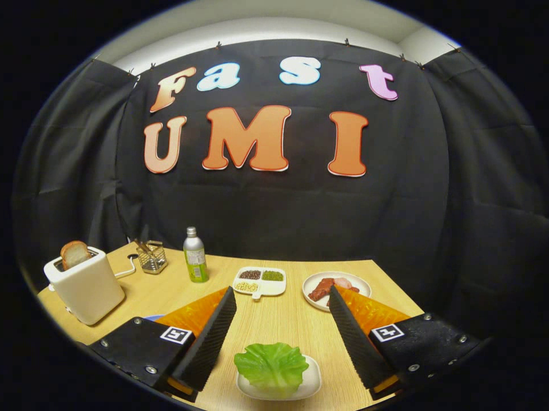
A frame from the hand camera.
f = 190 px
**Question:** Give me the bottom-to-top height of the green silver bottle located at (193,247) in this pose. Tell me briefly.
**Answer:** The green silver bottle located at (193,247) stands 175 mm high.

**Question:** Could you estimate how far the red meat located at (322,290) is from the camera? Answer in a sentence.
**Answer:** The distance between the camera and the red meat located at (322,290) comes out to 451 mm.

